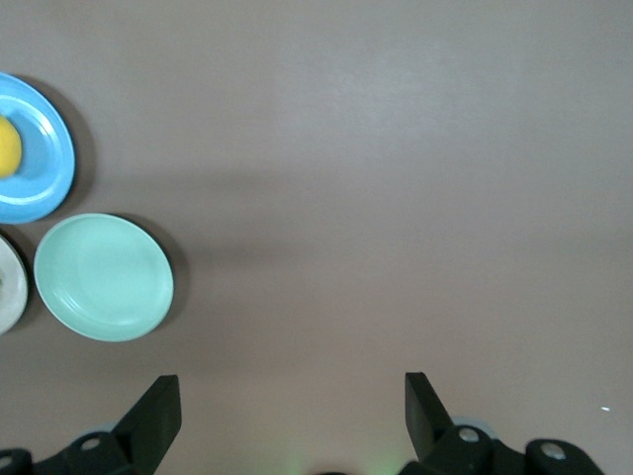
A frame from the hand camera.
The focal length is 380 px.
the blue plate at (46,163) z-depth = 519 mm
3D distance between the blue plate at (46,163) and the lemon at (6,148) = 47 mm
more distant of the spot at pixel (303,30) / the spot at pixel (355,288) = The spot at pixel (355,288)
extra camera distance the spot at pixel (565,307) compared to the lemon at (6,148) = 130 mm
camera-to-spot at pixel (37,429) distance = 648 mm
